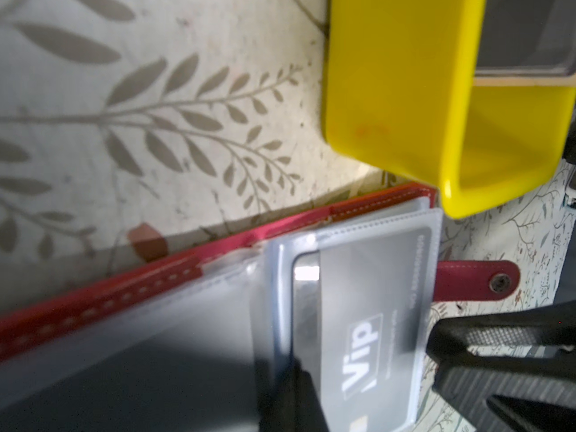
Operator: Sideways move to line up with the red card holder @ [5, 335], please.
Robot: 0.047 metres left
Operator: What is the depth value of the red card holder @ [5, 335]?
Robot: approximately 0.049 metres
